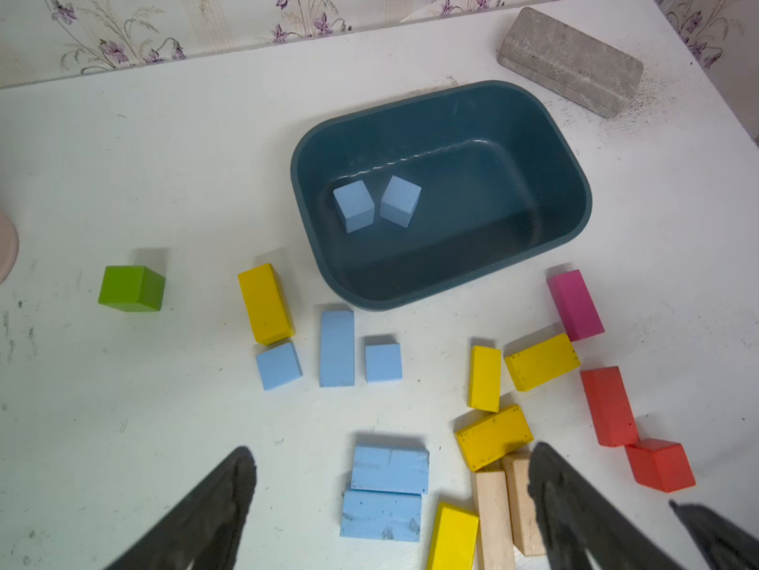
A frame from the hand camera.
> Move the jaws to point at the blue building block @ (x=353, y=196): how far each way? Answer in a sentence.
In the wrist camera view, aligning the jaws with the blue building block @ (x=353, y=196) takes a move of 0.037 m to the left and 0.019 m up.
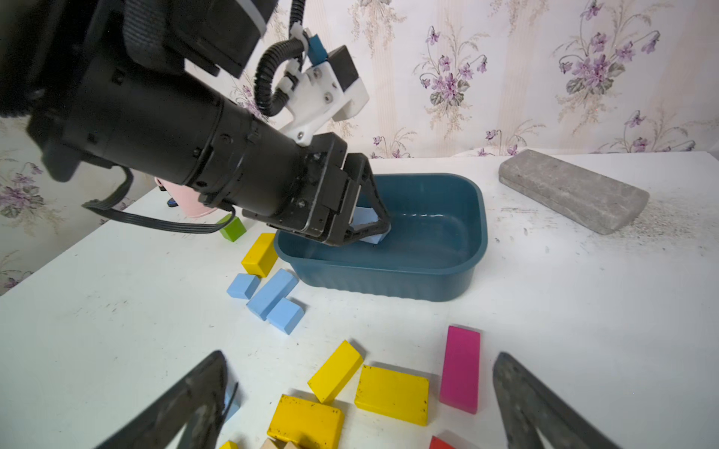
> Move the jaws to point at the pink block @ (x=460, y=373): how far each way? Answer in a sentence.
In the wrist camera view, aligning the jaws with the pink block @ (x=460, y=373) takes a move of 0.084 m to the right and 0.118 m down.
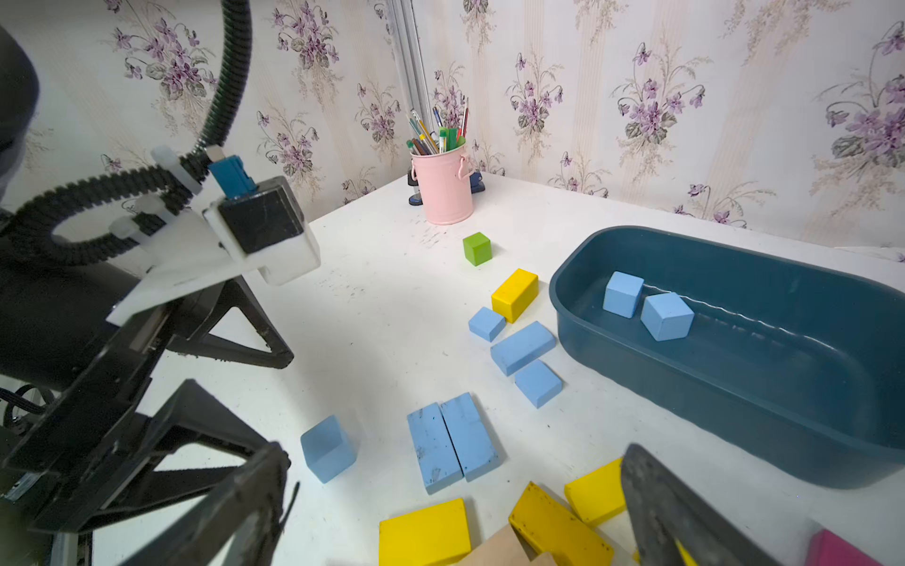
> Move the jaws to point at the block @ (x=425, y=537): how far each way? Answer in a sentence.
In the wrist camera view, aligning the jaws with the block @ (x=425, y=537) takes a move of 0.021 m to the left and 0.150 m down.
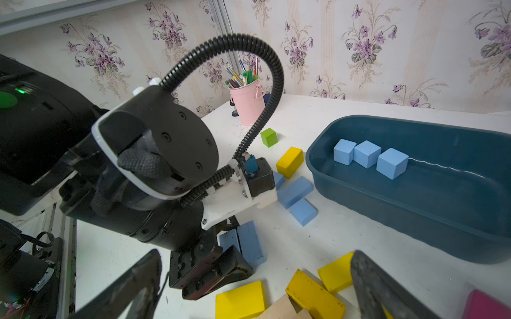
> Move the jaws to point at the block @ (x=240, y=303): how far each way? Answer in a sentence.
In the wrist camera view, aligning the jaws with the block @ (x=240, y=303) takes a move of 0.021 m to the left and 0.154 m down.
